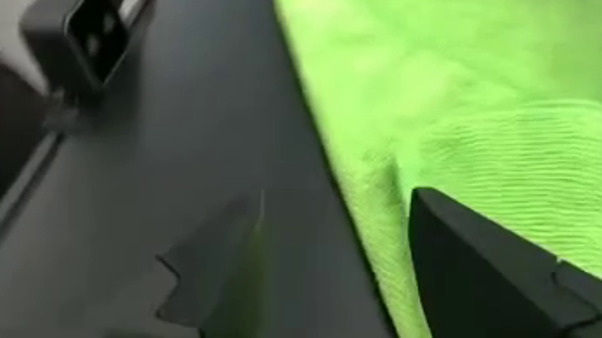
Distance of the green towel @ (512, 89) from the gripper fingertips? Answer in cm. A rough figure will do. Format: JSON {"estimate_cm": 18}
